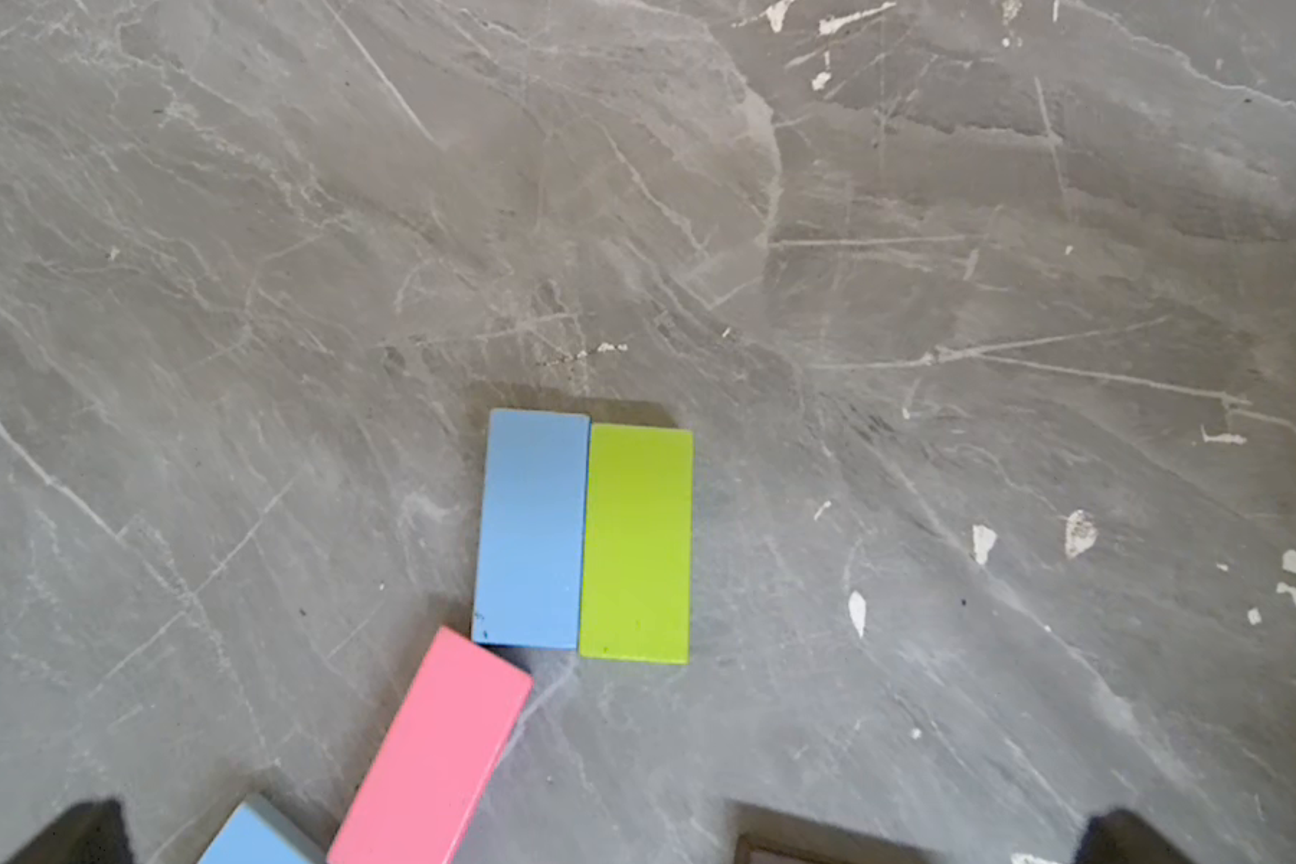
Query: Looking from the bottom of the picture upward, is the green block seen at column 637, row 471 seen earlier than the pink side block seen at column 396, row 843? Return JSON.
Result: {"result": "no"}
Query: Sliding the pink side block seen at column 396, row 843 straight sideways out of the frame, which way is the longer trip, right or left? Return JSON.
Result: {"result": "right"}
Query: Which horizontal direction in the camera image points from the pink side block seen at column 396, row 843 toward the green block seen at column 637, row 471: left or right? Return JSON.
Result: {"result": "right"}
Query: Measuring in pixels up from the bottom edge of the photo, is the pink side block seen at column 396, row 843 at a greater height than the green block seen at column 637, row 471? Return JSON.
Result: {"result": "no"}
